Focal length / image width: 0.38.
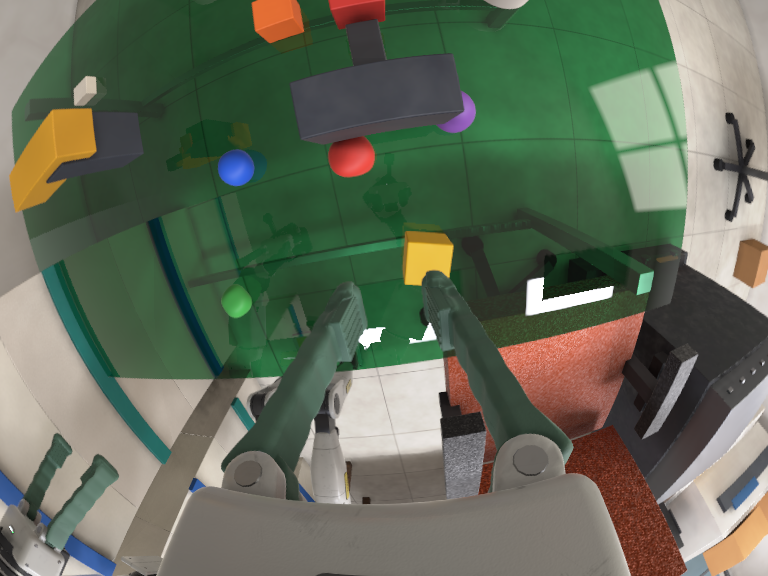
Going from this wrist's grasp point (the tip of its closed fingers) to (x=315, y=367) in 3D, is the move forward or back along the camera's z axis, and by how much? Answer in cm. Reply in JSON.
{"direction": "back", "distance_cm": 5.7}

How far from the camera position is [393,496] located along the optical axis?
201.2cm

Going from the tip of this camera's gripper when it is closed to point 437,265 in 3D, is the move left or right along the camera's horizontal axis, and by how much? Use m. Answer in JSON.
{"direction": "right", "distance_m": 0.059}

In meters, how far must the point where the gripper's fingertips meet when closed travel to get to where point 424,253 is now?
0.18

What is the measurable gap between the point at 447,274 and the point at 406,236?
6.9 cm

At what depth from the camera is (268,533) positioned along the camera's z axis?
42 mm

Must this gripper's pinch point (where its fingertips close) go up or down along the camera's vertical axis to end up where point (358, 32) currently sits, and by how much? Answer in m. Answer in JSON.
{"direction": "up", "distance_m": 0.267}

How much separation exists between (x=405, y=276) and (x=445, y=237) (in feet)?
0.24

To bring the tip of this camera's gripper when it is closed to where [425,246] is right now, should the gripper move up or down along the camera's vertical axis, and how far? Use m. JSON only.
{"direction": "up", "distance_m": 0.057}

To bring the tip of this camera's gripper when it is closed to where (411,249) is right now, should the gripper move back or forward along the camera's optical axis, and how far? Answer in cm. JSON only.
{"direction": "forward", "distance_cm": 16.4}

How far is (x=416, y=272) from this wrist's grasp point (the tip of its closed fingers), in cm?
18.1

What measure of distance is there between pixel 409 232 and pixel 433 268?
0.06 m

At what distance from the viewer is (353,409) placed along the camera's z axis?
5.016 feet

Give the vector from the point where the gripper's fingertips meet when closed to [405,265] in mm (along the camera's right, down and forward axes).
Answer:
(20, -35, 175)

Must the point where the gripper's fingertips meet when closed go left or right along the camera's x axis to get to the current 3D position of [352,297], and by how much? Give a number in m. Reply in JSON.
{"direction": "left", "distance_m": 0.023}

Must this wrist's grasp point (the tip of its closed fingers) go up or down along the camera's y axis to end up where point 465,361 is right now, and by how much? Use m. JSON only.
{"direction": "down", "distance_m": 0.023}

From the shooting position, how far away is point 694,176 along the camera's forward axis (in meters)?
0.89

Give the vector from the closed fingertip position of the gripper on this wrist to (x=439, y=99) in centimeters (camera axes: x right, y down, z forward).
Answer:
(4.0, -16.2, 2.5)

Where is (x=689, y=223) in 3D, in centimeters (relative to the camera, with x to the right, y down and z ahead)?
(178.2, -37.6, 100.8)

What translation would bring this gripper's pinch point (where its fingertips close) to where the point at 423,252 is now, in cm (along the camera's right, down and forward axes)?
(4.1, -5.0, 16.5)
